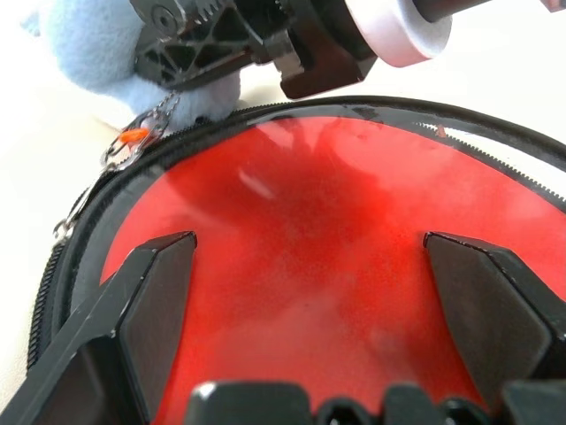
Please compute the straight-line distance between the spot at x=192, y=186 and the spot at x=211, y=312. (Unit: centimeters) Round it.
5 cm
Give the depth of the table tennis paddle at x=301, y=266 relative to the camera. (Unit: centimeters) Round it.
11 cm
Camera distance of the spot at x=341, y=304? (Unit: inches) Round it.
4 in
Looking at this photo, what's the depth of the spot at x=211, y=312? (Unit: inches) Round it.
4 in
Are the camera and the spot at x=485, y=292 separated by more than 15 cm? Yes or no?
no
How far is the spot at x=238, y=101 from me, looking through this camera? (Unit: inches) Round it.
7 in
